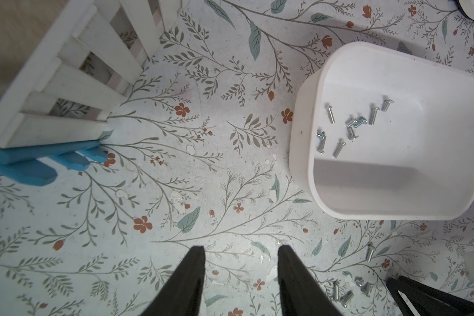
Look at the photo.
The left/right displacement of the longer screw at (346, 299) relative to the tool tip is 6.0 inches to the right.
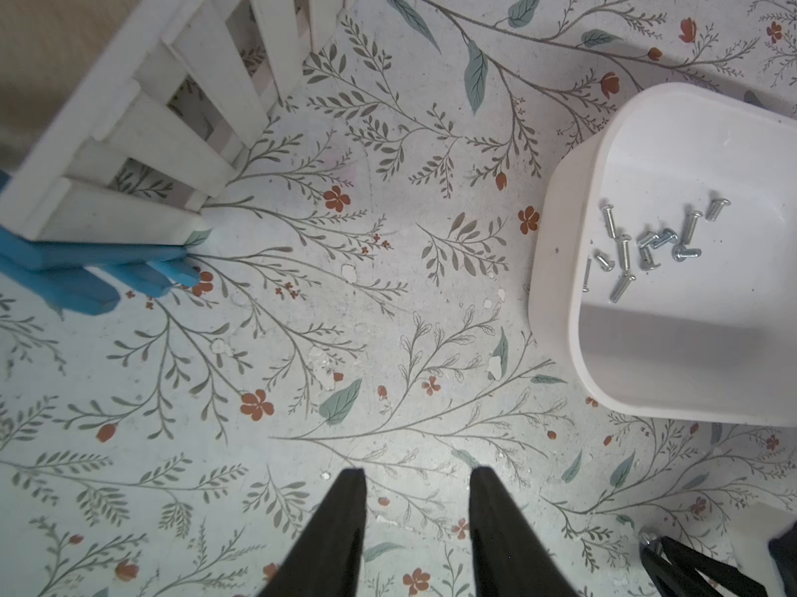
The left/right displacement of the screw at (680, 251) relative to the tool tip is 7.4 inches to the right.
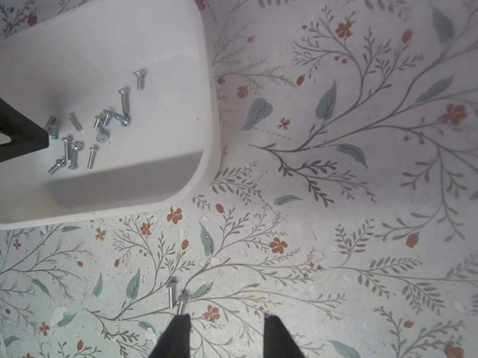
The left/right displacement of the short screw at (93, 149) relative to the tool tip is 5.9 inches to the left.
